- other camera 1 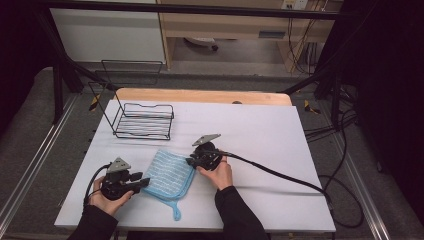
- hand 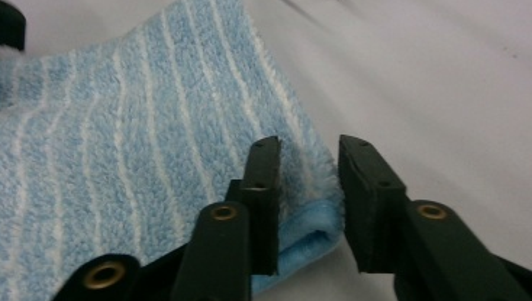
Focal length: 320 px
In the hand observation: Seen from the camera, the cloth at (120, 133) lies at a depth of 13.9 cm.
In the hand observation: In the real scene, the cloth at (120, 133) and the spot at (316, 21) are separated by 12.0 cm, point to point.
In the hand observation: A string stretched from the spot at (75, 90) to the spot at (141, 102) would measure 4.4 cm.
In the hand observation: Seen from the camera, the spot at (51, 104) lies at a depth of 16.2 cm.
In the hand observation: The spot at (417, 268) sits 6.1 cm from the camera.
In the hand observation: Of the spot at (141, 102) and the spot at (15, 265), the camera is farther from the spot at (141, 102).
